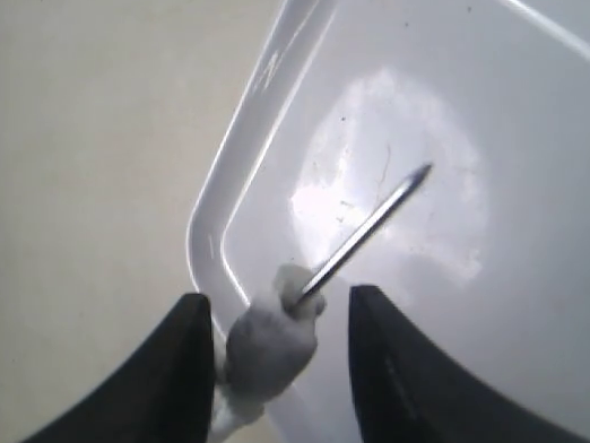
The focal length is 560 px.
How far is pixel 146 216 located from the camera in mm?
327

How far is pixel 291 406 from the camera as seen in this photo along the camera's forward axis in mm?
238

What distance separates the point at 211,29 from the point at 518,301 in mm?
179

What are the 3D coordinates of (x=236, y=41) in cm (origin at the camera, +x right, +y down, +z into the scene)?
(-2.6, -8.1, 24.4)

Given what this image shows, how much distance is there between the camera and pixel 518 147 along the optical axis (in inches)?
6.06

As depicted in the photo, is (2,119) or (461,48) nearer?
(461,48)

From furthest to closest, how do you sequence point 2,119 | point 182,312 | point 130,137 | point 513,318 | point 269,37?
point 2,119 > point 130,137 > point 269,37 > point 513,318 > point 182,312

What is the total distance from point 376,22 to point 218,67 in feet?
0.316

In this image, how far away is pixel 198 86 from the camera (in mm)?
271

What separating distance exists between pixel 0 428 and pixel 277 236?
578 millimetres

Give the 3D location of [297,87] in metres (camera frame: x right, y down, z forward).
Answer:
(0.001, -0.053, 0.216)

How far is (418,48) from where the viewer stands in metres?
0.173

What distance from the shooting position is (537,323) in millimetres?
157

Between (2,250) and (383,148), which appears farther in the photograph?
(2,250)

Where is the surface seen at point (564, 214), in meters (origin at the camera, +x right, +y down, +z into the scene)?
(0.069, -0.002, 0.148)

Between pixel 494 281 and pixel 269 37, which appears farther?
pixel 269 37

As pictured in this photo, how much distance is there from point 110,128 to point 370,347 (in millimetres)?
297

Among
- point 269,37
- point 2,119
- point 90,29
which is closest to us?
point 269,37

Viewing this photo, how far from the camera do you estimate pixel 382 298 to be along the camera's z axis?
0.111 m

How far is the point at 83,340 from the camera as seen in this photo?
42.4 centimetres

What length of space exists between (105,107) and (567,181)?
0.955ft

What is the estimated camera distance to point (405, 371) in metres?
0.085

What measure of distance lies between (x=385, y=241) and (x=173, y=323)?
10.6cm
